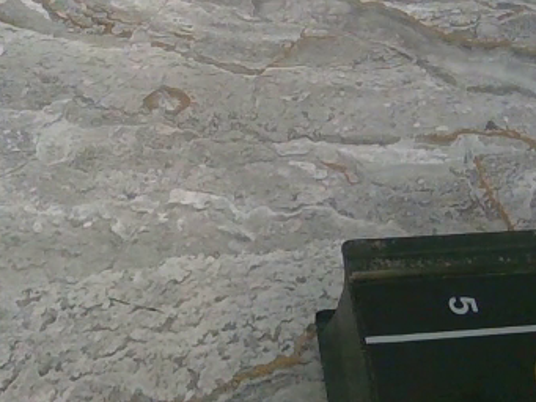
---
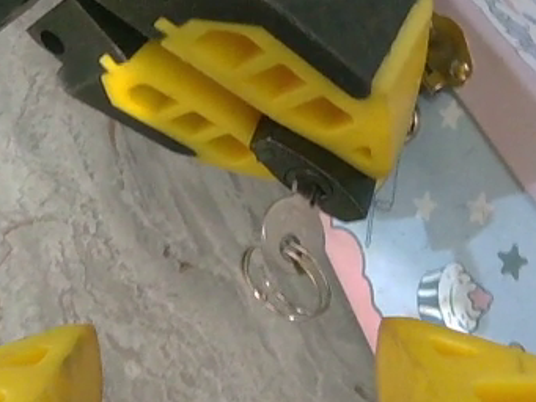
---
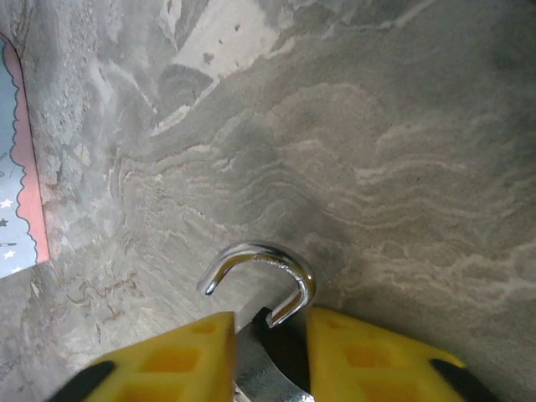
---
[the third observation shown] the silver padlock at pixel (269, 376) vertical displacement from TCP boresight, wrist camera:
1cm down
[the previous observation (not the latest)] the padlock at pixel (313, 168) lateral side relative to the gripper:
right
